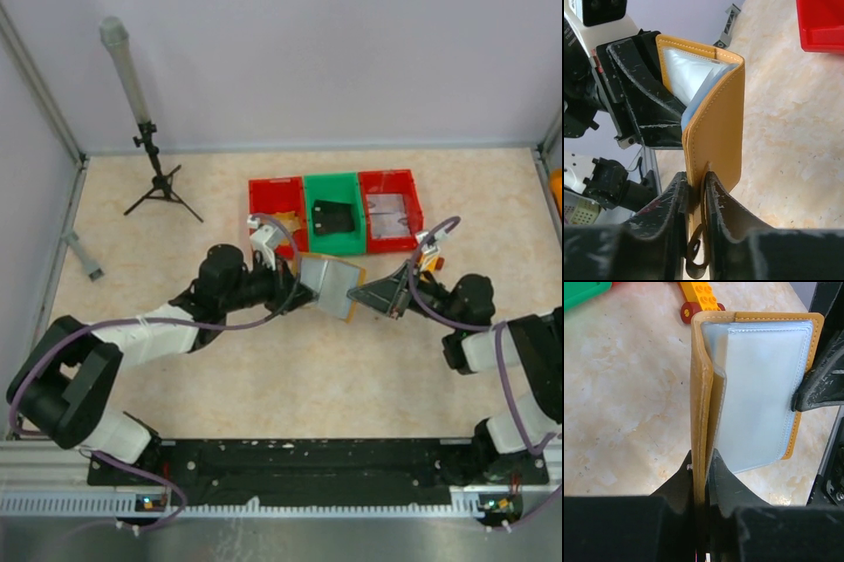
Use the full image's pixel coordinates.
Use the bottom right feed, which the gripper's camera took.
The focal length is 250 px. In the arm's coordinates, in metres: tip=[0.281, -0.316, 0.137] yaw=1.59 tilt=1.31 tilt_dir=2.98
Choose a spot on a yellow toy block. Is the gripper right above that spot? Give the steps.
Yellow toy block: at (700, 296)
Spot straight below the gripper: (635, 482)
Offset right in the picture ≈ 0.048 m
Offset up in the picture ≈ 0.236 m
Picture right, in the arm's axes = (cos(yaw), sin(yaw)) = (cos(1.59), sin(1.59)) = (-0.019, 1.000)
Picture up, in the arm's axes = (-sin(yaw), cos(yaw)) = (-1.000, -0.019)
Move = offset right × picture right + offset up × picture up = 0.048 × (-0.019, 1.000) + 0.236 × (-1.000, -0.019) = (-0.237, 0.044) m
New position = tip + move = (0.281, -0.316) + (-0.237, 0.044) = (0.044, -0.272) m
Length of the move = √((-0.237)² + 0.044²) = 0.241 m
Lined up (within 0.02 m)? 0.241 ≥ 0.02, so no
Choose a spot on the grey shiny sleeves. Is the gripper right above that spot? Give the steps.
Grey shiny sleeves: at (757, 386)
Spot straight below the gripper: (635, 482)
Offset right in the picture ≈ 0.012 m
Offset up in the picture ≈ 0.033 m
Picture right, in the arm's axes = (cos(yaw), sin(yaw)) = (cos(1.59), sin(1.59)) = (-0.019, 1.000)
Picture up, in the arm's axes = (-sin(yaw), cos(yaw)) = (-1.000, -0.019)
Move = offset right × picture right + offset up × picture up = 0.012 × (-0.019, 1.000) + 0.033 × (-1.000, -0.019) = (-0.033, 0.011) m
New position = tip + move = (0.281, -0.316) + (-0.033, 0.011) = (0.248, -0.305) m
Length of the move = √((-0.033)² + 0.011²) = 0.035 m
Lined up (within 0.02 m)? 0.035 ≥ 0.02, so no
